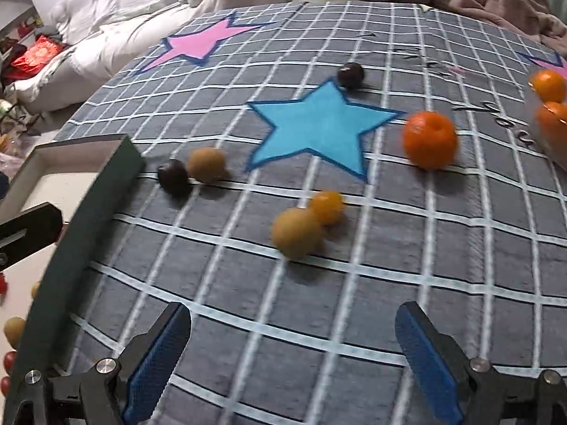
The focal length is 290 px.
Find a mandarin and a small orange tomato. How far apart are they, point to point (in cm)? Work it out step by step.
Mandarin: pixel (431, 137), depth ≈ 15.5 cm
Small orange tomato: pixel (327, 206), depth ≈ 15.6 cm
Difference in the image plane ≈ 7.8 cm
Depth difference = 15.6 − 15.5 = 0.1 cm
Total distance = √(difference in the image plane² + depth difference²) = √(7.8² + 0.1²) = 7.8 cm
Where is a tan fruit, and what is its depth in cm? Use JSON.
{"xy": [296, 233], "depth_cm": 14.5}
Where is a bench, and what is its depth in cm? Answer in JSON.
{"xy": [346, 283], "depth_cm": 14.6}
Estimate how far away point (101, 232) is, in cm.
19.4
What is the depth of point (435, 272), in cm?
13.9
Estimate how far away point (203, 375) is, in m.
0.131
